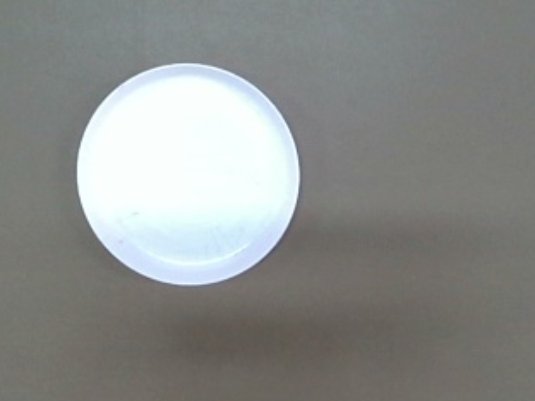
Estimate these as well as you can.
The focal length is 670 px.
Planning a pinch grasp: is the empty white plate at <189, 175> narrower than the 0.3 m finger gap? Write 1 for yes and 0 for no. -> 1
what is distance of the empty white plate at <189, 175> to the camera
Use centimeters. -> 56.7
